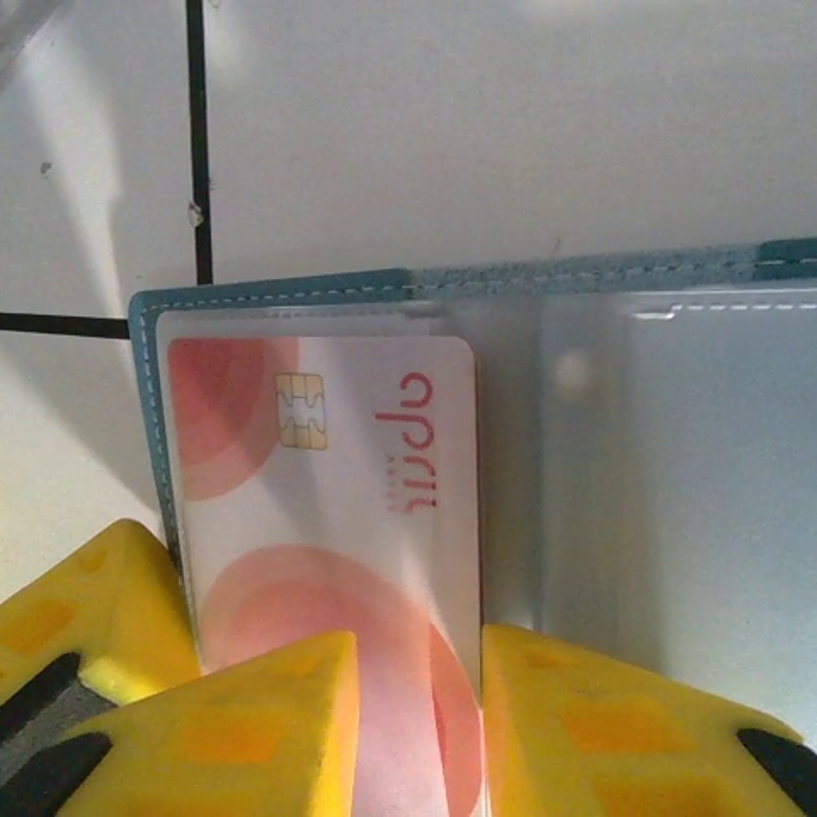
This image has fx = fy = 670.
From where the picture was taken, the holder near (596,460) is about 8.6 centimetres away.
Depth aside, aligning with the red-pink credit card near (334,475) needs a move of 1.2 centimetres to the left and 2.1 centimetres up.
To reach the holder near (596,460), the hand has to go right.
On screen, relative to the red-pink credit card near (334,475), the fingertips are lower.
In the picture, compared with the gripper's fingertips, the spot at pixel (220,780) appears lower.
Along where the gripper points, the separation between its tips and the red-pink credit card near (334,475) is 1.6 centimetres.
